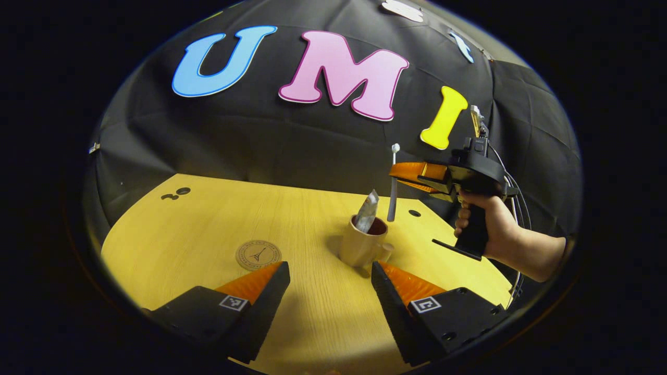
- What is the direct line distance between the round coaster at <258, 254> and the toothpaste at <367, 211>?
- Approximately 9.1 in
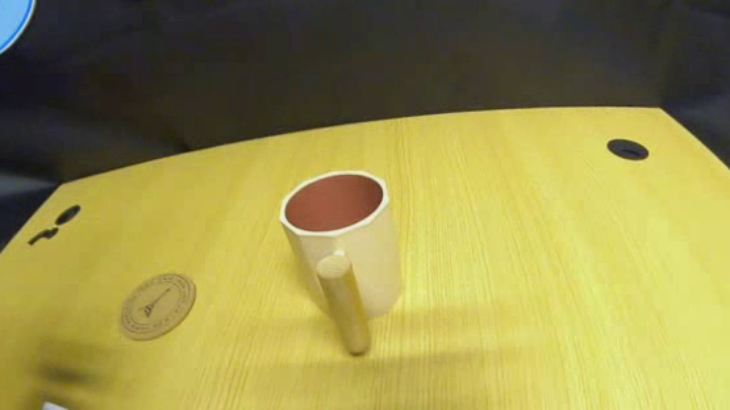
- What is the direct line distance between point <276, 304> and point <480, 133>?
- Approximately 14.2 in
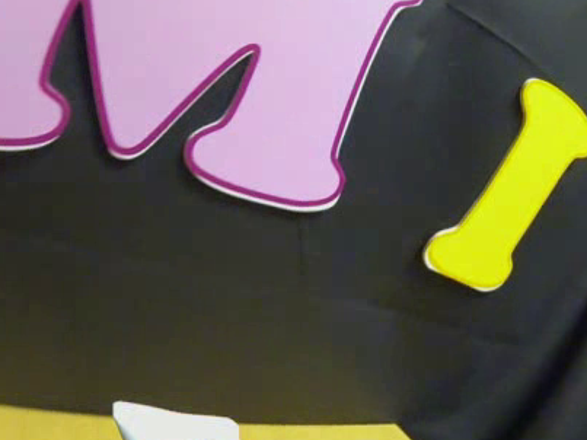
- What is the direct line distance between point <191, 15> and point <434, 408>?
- Approximately 26.8 in
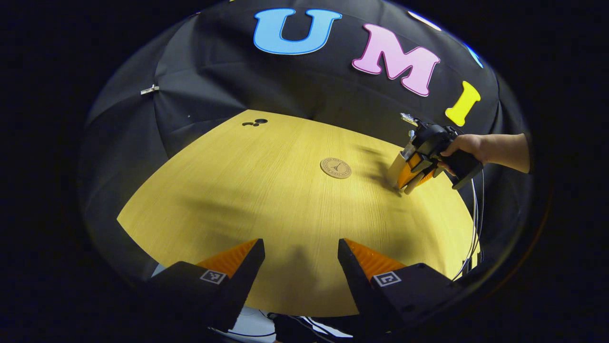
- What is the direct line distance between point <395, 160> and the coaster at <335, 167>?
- Approximately 7.6 in
